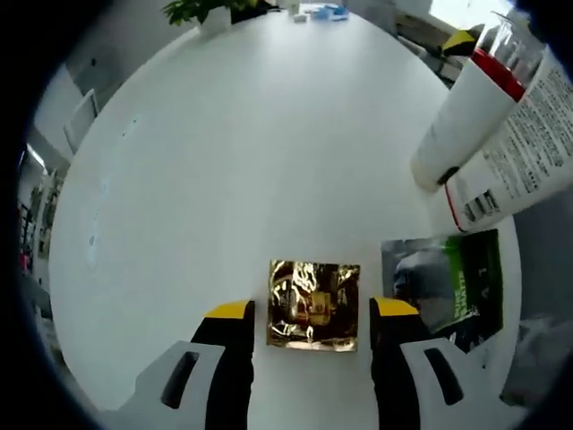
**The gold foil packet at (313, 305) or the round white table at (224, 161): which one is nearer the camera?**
The gold foil packet

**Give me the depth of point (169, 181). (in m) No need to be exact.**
0.16 metres

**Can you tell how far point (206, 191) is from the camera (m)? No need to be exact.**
0.15 metres

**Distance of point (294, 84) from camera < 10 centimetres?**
No

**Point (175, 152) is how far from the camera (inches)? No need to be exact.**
7 inches

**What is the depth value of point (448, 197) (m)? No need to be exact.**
0.11 metres

